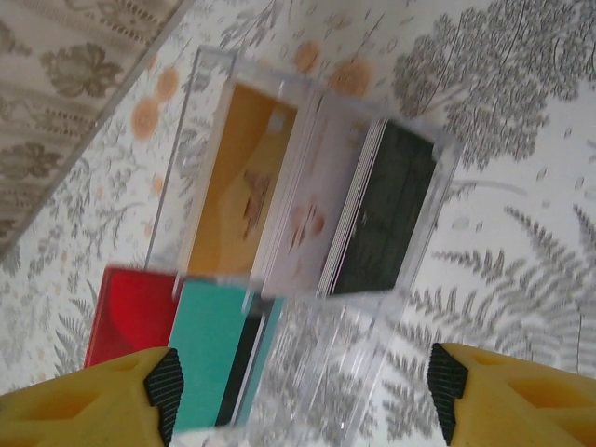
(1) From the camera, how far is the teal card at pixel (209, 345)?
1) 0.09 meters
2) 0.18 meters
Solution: 2)
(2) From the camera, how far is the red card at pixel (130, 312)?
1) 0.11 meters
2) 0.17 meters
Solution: 2)
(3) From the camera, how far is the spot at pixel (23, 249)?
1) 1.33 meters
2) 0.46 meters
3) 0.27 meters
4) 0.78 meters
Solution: 2)
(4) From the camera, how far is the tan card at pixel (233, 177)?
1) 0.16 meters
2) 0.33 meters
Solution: 1)
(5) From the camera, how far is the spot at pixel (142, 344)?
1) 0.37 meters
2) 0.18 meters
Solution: 2)
